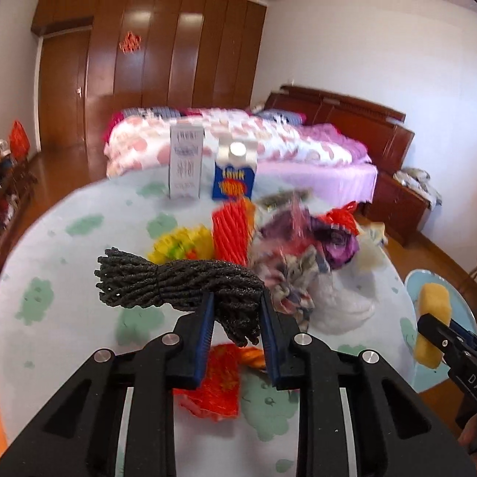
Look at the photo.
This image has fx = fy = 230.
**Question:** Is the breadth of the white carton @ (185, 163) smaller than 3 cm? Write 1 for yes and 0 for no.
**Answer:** 0

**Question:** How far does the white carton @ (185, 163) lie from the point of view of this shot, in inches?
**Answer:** 14.0 in

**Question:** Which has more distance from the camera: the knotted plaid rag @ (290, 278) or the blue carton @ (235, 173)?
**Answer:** the blue carton

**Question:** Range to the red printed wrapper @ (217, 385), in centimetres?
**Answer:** 12.3 cm

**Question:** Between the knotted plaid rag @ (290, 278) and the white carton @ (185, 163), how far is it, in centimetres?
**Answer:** 26.3 cm

